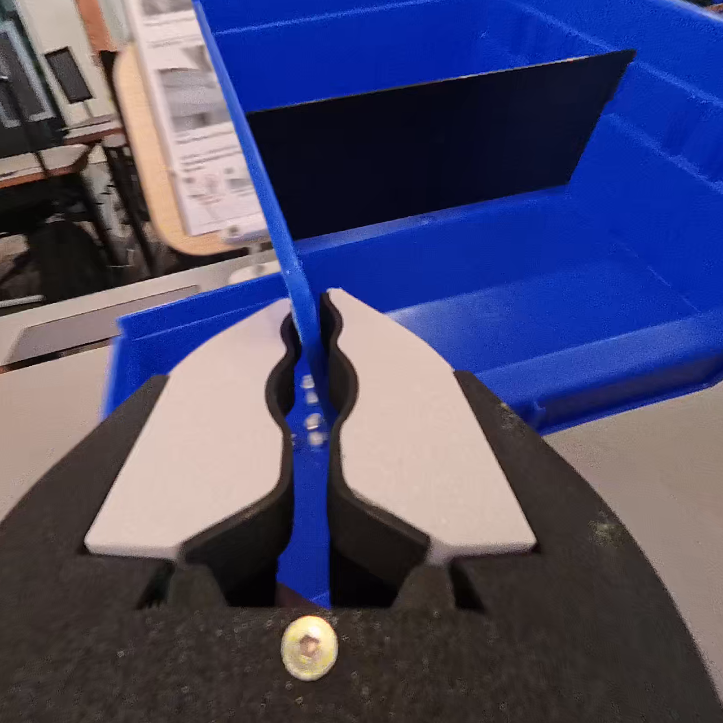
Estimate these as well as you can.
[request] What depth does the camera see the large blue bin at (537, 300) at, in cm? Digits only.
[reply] 23.9
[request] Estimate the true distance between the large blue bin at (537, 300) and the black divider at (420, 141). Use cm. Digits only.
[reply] 10.0
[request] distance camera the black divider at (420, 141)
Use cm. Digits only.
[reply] 22.6
